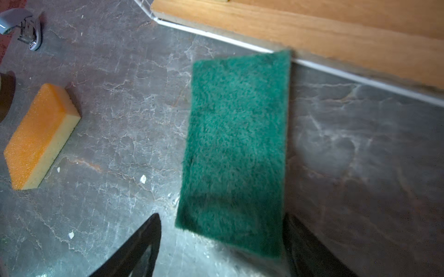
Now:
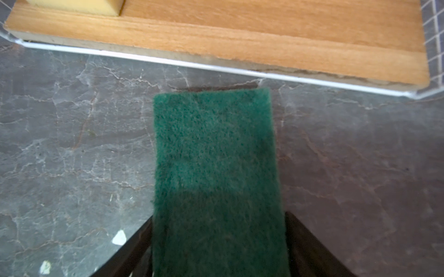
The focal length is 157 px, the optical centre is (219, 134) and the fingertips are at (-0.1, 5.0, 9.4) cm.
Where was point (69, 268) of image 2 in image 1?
[155, 186]
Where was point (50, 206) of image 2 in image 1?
[152, 142]
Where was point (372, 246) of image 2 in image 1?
out of view
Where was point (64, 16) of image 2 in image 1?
[188, 0]
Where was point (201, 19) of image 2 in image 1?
[306, 7]
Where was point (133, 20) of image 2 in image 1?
[238, 6]
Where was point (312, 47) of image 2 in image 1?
out of view
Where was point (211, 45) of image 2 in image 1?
[309, 38]
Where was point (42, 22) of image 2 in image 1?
[172, 5]
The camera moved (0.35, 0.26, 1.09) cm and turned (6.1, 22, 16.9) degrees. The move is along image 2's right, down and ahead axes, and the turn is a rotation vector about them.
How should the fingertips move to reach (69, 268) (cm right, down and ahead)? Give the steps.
In image 1: (155, 186)
Lens distortion: small, but non-square pixels can throw off triangulation
Depth ~ 9.7 cm
Right of the camera ~ -9.3 cm
Down from the camera ~ 7.8 cm
Offset = (right, down, depth) - fingertips = (-9.3, 7.8, 9.7) - (-0.1, 5.0, 9.4) = (-9.2, 2.8, 0.3) cm
If I closed now, would that point be between the fingertips? no
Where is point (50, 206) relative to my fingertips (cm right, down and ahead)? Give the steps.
In image 1: (152, 142)
Lens distortion: small
Without the rotation = (152, 142) rotated by (-6.1, -22, -16.9) degrees = (70, 200)
Shift in x = 70 - 50 = 20 px
Pixels from centre = 70 - 219 = -149 px
Depth = (focal length * move right - pixels from centre * move ahead) / shift = (157 * 0.35 - (-149) * 1.09) / 20 = (54.95 - (-162.41)) / 20 = 217.36 / 20 = 10.9 cm
Right of the camera ~ -11.8 cm
Down from the camera ~ 4.7 cm
Offset = (right, down, depth) - fingertips = (-11.8, 4.7, 10.9) - (-0.1, 5.0, 9.4) = (-11.7, -0.3, 1.5) cm
If I closed now, would that point be between the fingertips? no
